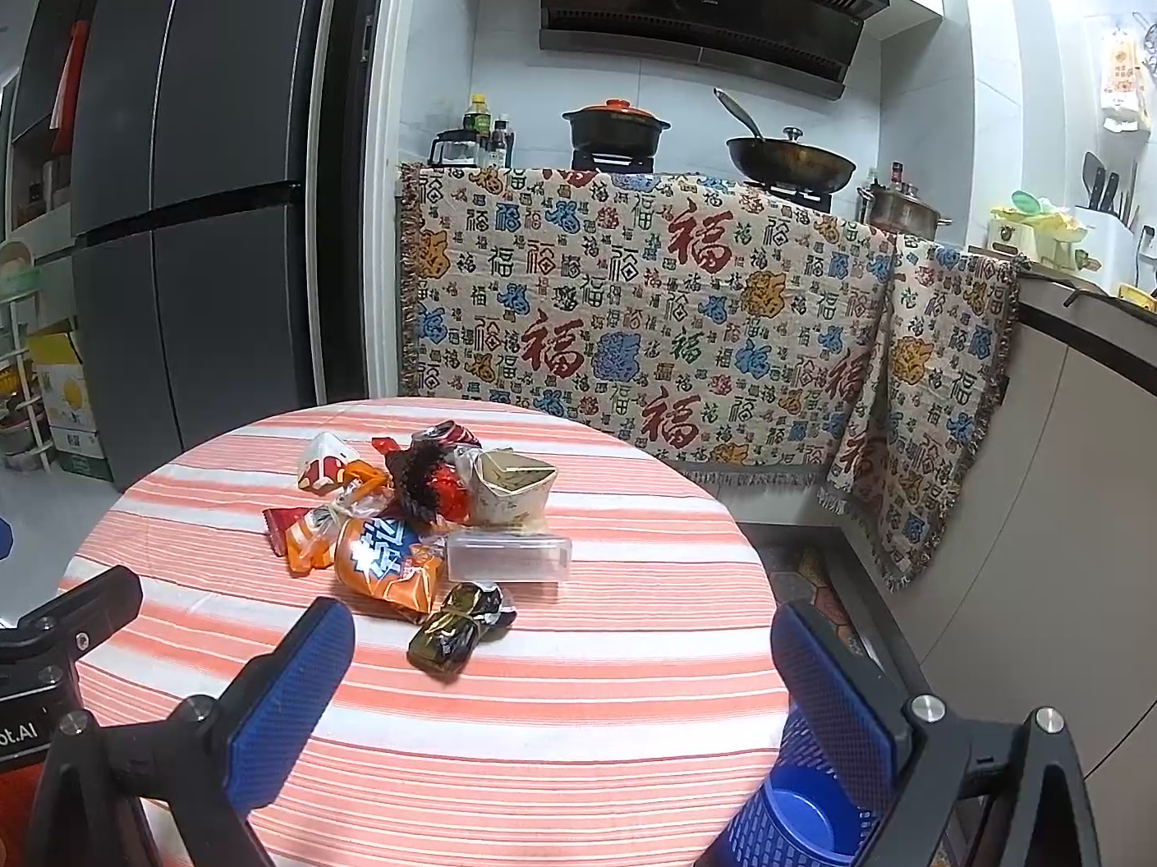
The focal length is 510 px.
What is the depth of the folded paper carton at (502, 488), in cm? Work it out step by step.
Real size ≈ 6.5 cm
Endpoints: (469, 488), (551, 488)
Size in the image = 551 − 469 = 82 px
Distance from the camera = focal length × real size / size in the image = 510 × 6.5 / 82 = 40.4 cm
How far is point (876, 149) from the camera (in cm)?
119.8
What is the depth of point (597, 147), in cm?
100.8
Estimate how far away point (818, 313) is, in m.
0.871
